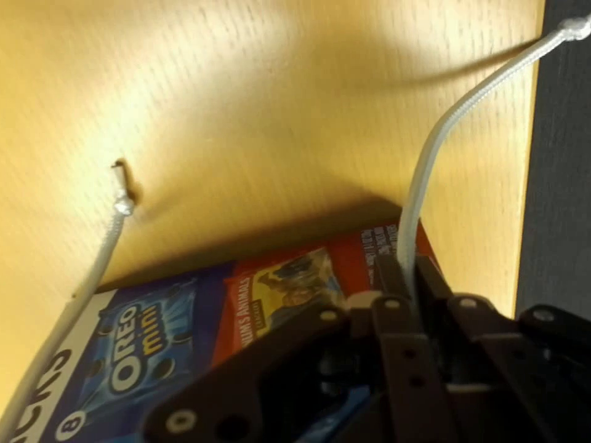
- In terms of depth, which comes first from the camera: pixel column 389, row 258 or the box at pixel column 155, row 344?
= pixel column 389, row 258
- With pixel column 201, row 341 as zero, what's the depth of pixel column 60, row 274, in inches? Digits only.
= 2.9
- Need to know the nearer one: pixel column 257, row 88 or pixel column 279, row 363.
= pixel column 279, row 363
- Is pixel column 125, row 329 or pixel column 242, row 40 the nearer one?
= pixel column 242, row 40
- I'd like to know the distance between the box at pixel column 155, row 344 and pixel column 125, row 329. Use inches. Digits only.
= 1.3
